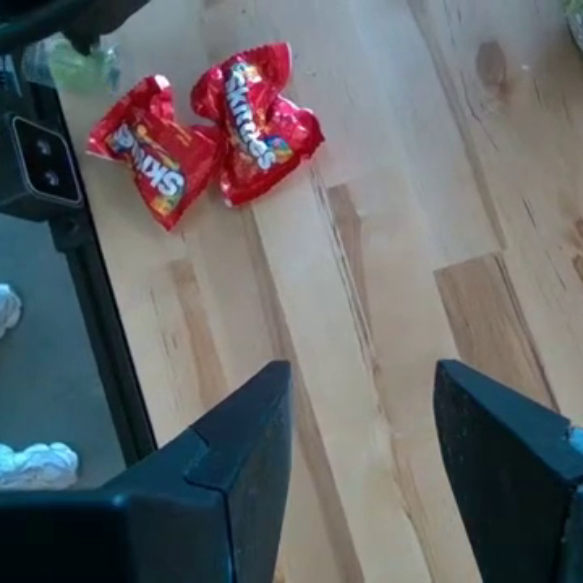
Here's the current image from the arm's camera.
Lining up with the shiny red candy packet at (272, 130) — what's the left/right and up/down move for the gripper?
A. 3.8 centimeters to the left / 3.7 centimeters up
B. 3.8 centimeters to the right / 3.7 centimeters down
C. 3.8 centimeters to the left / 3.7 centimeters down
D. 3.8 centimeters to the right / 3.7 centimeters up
A.
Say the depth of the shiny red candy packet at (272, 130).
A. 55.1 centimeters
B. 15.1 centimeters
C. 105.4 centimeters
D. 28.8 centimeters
D.
